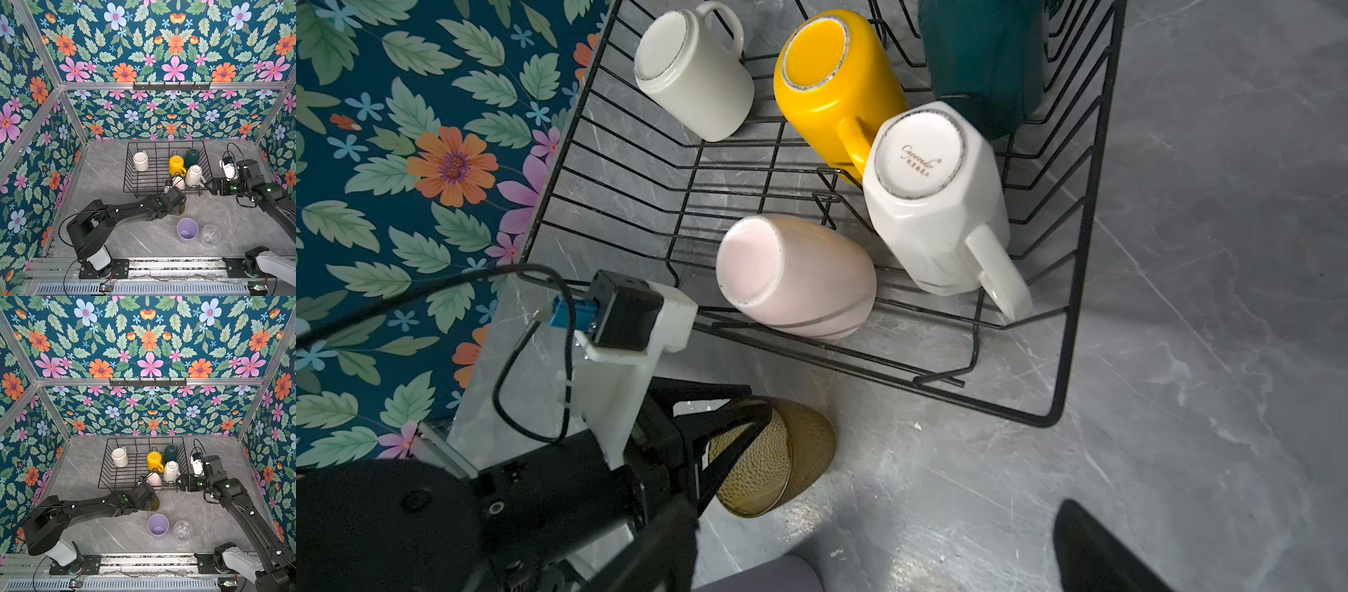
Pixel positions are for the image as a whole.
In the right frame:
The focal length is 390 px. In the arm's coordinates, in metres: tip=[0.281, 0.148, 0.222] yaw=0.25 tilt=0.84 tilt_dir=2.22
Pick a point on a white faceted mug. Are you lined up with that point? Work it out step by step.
White faceted mug: at (938, 214)
Going straight down, the gripper lands at: (979, 462)
Offset right in the image ≈ 0.006 m (measured in the arm's xy plane; from this camera angle, the point appears left of the landing spot)
Offset up in the image ≈ 0.114 m
Image right, in the arm's axes = (cos(yaw), sin(yaw)) = (cos(0.25), sin(0.25)) = (0.969, 0.247)
Image up, in the arm's axes = (-sin(yaw), cos(yaw)) = (-0.247, 0.969)
Move = offset right × image right + offset up × image up = 0.006 × (0.969, 0.247) + 0.114 × (-0.247, 0.969) = (-0.022, 0.112) m
Goal = tip + move = (0.281, 0.148) + (-0.022, 0.112) = (0.259, 0.260) m
Distance to move = √((-0.022)² + 0.112²) = 0.114 m
Lined up (within 0.02 m)? 0.114 ≥ 0.02, so no
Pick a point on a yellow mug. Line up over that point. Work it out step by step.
Yellow mug: at (830, 82)
Going straight down, the gripper lands at: (979, 462)
Offset right in the image ≈ -0.057 m
Offset up in the image ≈ 0.215 m
Image right, in the arm's axes = (cos(yaw), sin(yaw)) = (cos(0.25), sin(0.25)) = (0.969, 0.247)
Image up, in the arm's axes = (-sin(yaw), cos(yaw)) = (-0.247, 0.969)
Move = offset right × image right + offset up × image up = -0.057 × (0.969, 0.247) + 0.215 × (-0.247, 0.969) = (-0.108, 0.194) m
Goal = tip + move = (0.281, 0.148) + (-0.108, 0.194) = (0.173, 0.342) m
Distance to move = √((-0.108)² + 0.194²) = 0.222 m
Lined up to begin with (within 0.02 m)? 0.222 ≥ 0.02, so no
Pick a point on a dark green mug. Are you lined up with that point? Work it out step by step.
Dark green mug: at (981, 40)
Going straight down, the gripper lands at: (979, 462)
Offset right in the image ≈ 0.032 m
Offset up in the image ≈ 0.220 m
Image right, in the arm's axes = (cos(yaw), sin(yaw)) = (cos(0.25), sin(0.25)) = (0.969, 0.247)
Image up, in the arm's axes = (-sin(yaw), cos(yaw)) = (-0.247, 0.969)
Move = offset right × image right + offset up × image up = 0.032 × (0.969, 0.247) + 0.220 × (-0.247, 0.969) = (-0.023, 0.221) m
Goal = tip + move = (0.281, 0.148) + (-0.023, 0.221) = (0.258, 0.369) m
Distance to move = √((-0.023)² + 0.221²) = 0.222 m
Lined up (within 0.02 m)? 0.222 ≥ 0.02, so no
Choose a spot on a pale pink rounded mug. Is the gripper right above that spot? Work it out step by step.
Pale pink rounded mug: at (800, 286)
Going straight down, the gripper lands at: (979, 462)
Offset right in the image ≈ -0.084 m
Offset up in the image ≈ 0.098 m
Image right, in the arm's axes = (cos(yaw), sin(yaw)) = (cos(0.25), sin(0.25)) = (0.969, 0.247)
Image up, in the arm's axes = (-sin(yaw), cos(yaw)) = (-0.247, 0.969)
Move = offset right × image right + offset up × image up = -0.084 × (0.969, 0.247) + 0.098 × (-0.247, 0.969) = (-0.106, 0.074) m
Goal = tip + move = (0.281, 0.148) + (-0.106, 0.074) = (0.175, 0.222) m
Distance to move = √((-0.106)² + 0.074²) = 0.129 m
Lined up (within 0.02 m)? 0.129 ≥ 0.02, so no
